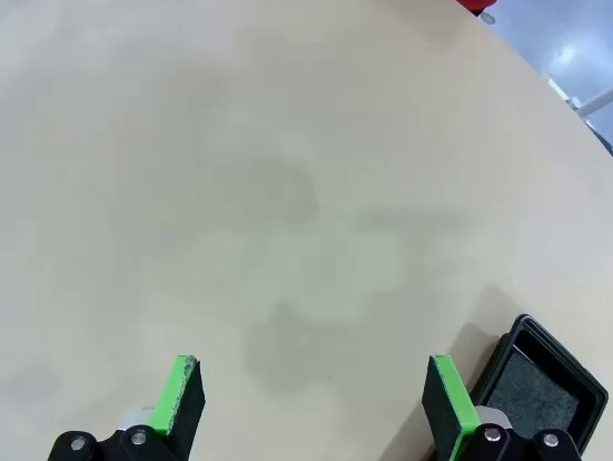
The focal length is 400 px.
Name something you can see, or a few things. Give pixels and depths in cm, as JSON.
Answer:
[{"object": "black shallow tray", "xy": [536, 389], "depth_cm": 26.1}]

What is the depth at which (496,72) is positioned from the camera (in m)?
0.325

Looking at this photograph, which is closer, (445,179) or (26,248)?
(26,248)

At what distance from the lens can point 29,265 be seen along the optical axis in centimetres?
22.7

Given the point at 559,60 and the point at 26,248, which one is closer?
the point at 26,248

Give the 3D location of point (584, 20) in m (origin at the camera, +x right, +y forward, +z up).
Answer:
(1.587, 1.665, 1.222)

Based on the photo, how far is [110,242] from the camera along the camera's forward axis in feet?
0.792

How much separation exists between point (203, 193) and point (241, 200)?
27 mm

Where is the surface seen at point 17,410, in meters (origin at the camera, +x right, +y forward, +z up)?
(-0.202, 0.206, -0.123)

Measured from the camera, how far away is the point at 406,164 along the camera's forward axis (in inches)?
11.36

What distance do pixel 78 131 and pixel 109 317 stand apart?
13.4 centimetres

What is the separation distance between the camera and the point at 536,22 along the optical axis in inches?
60.83

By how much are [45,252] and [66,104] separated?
111 mm

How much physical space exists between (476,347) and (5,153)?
15.15 inches

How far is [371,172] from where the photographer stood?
28.2 centimetres

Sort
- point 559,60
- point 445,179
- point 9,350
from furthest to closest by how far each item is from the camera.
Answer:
point 559,60, point 445,179, point 9,350

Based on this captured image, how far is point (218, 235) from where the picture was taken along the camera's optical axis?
0.255 m

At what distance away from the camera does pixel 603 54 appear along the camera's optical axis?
1.634 metres
